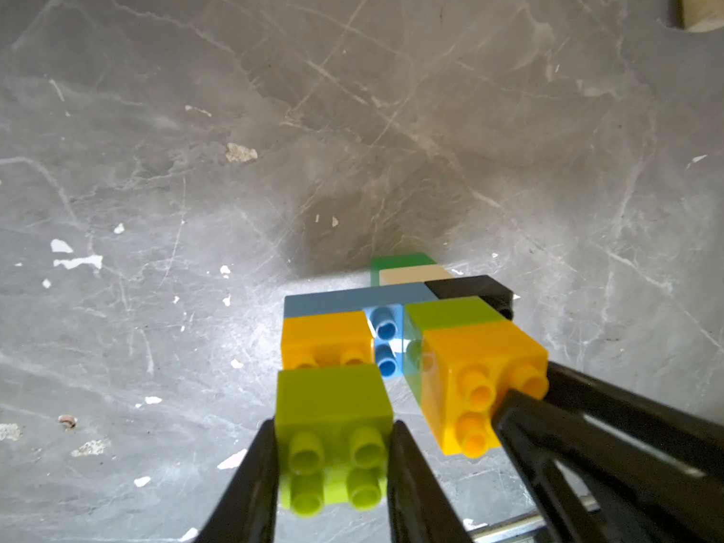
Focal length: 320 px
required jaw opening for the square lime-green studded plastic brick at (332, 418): 3 cm.
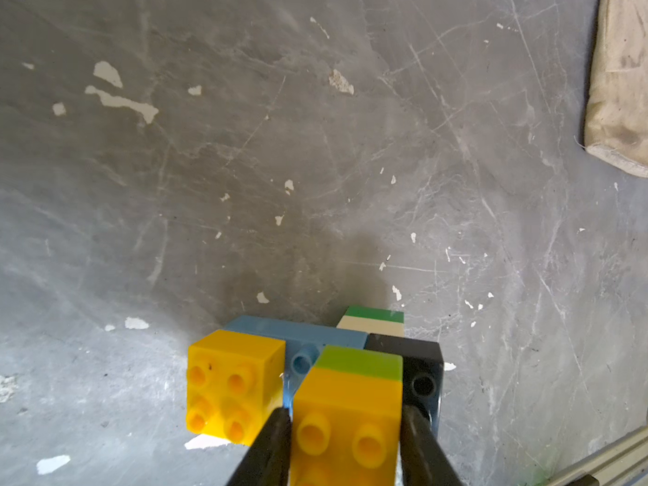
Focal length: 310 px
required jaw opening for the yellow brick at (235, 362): 3 cm.
